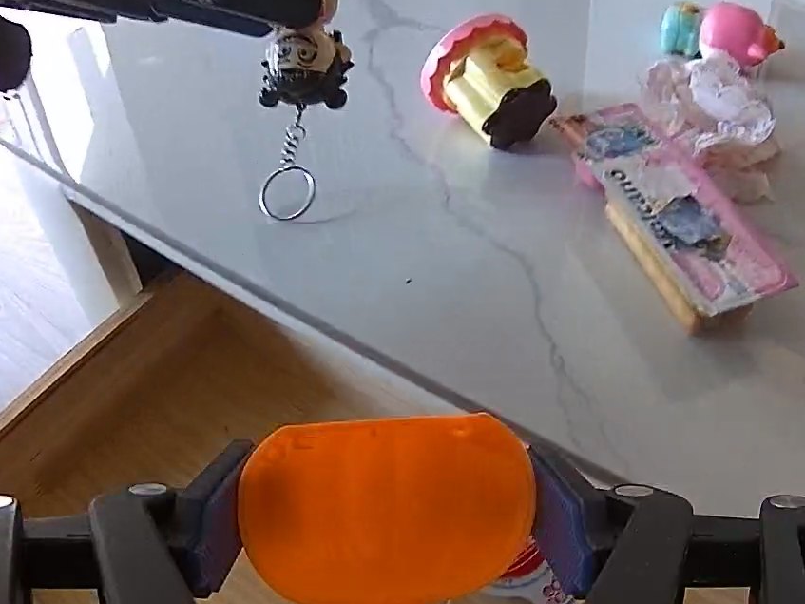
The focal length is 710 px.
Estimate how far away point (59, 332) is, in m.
0.803
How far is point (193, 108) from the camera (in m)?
0.369
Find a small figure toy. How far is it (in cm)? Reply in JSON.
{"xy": [476, 73], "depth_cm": 29.8}
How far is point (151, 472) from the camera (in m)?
0.395
